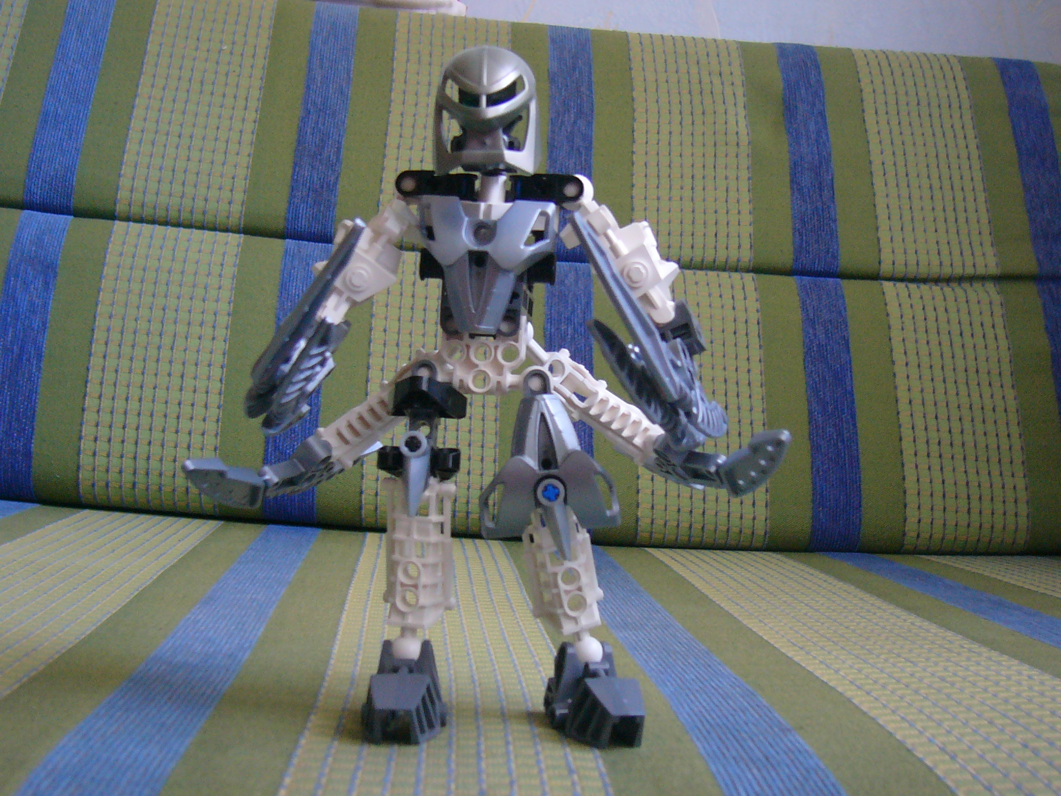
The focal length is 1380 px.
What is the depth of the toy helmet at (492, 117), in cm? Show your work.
Edge pixels: (484, 45), (484, 173)
Real span ≈ 3.6 cm
Span in pixels = 173 - 45 = 128 px
Depth = focal length * real span / span in pixels = 1380 * 3.6 / 128 = 38.8 cm
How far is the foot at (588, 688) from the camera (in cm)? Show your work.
Edge pixels: (602, 643), (602, 748)
Real span ≈ 3.0 cm
Span in pixels = 748 - 643 = 105 px
Depth = focal length * real span / span in pixels = 1380 * 3.0 / 105 = 39.4 cm
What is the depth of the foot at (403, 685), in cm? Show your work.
Edge pixels: (389, 640), (389, 741)
Real span ≈ 2.9 cm
Span in pixels = 741 - 640 = 101 px
Depth = focal length * real span / span in pixels = 1380 * 2.9 / 101 = 39.6 cm
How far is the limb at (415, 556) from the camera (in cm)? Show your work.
Edge pixels: (400, 479), (400, 659)
Real span ≈ 5.3 cm
Span in pixels = 659 - 479 = 180 px
Depth = focal length * real span / span in pixels = 1380 * 5.3 / 180 = 40.6 cm
